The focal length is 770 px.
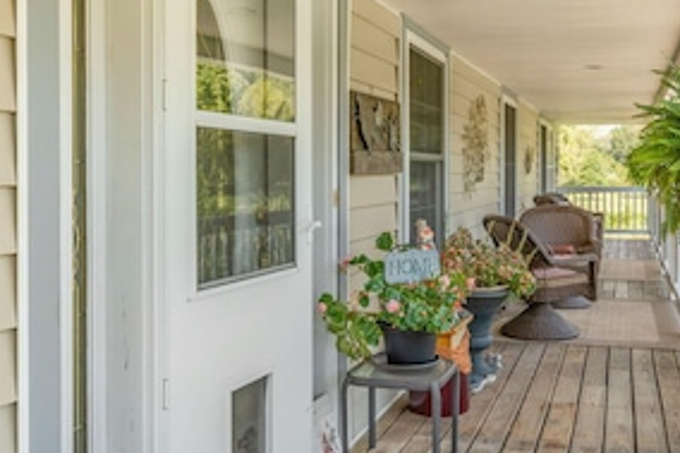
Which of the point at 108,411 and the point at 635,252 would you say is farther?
the point at 635,252

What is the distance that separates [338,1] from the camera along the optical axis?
3.40m

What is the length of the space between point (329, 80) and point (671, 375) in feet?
9.10

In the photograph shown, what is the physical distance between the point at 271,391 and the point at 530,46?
363cm

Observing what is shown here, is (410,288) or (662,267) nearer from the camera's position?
(410,288)

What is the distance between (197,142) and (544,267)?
3924 mm

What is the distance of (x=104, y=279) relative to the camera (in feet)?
7.32

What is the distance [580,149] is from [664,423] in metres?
19.5

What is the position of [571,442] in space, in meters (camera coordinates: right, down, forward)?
(1.06, 0.98, 3.47)

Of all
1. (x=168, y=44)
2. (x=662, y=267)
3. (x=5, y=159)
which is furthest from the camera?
(x=662, y=267)

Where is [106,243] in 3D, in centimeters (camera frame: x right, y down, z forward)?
(-64, 4, 223)

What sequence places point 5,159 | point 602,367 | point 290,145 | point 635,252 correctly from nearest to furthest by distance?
point 5,159 < point 290,145 < point 602,367 < point 635,252

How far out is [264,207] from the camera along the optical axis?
2.75 m

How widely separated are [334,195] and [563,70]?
4.24m

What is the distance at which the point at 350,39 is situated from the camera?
11.6ft

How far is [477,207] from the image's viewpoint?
6.71m

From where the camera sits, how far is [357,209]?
3694mm

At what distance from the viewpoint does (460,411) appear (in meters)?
3.89

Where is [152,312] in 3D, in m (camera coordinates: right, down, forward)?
(-0.51, 0.23, 2.21)

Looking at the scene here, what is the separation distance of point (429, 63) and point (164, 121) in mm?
3178

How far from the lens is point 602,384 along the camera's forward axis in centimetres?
433

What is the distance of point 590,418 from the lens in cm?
378
